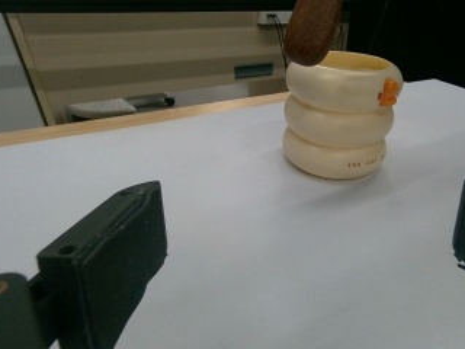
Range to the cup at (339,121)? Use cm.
It's roughly 26 centimetres from the lens.
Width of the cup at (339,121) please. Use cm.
9 centimetres, roughly.
